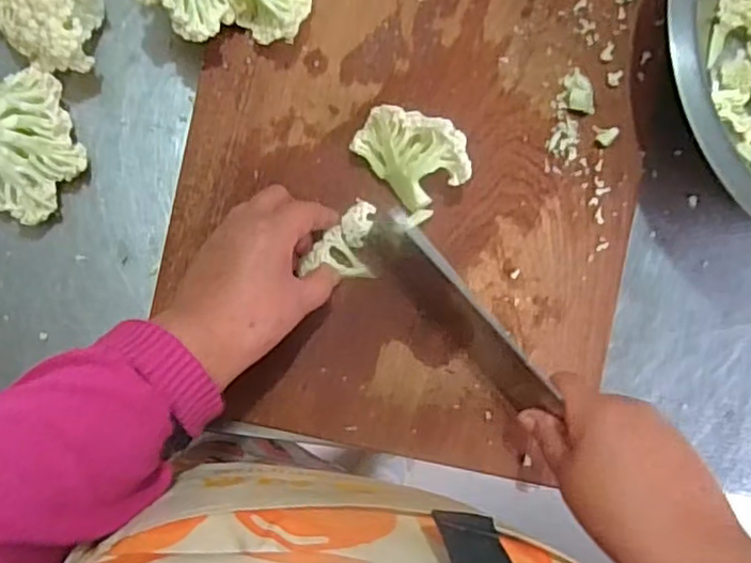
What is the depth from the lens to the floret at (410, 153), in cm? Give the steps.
Edges: (380, 105), (455, 186)
Real span across the view ≈ 7.7 cm
Span in the image = √((455 - 380)² + (186 - 105)²) = 110 px
Focal length ≈ 700 px
Distance = focal length · real span / span in the image = 700 · 7.7 / 110 = 49.0 cm
